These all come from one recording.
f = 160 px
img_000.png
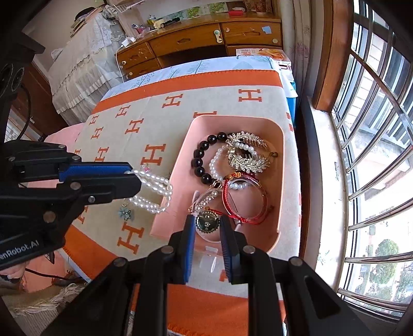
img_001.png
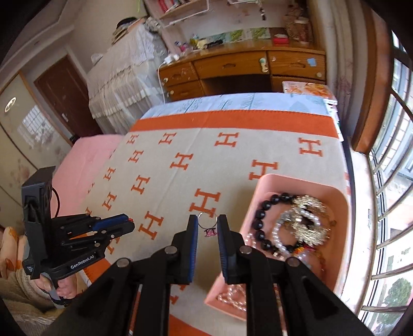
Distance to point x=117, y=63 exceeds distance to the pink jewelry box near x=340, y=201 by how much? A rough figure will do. 93 centimeters.
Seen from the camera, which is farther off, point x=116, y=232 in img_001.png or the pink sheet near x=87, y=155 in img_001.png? The pink sheet near x=87, y=155 in img_001.png.
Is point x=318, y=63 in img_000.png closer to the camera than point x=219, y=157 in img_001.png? No.
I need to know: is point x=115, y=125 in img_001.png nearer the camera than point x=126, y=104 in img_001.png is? No.
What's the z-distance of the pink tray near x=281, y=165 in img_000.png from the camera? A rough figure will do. 17 centimeters.
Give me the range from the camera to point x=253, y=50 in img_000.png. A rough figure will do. 56 centimeters.
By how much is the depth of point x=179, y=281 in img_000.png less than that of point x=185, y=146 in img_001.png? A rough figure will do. 29 centimeters.
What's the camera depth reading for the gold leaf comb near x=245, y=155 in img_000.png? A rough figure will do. 20 centimeters.
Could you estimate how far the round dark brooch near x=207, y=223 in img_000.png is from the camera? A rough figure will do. 12 centimeters.
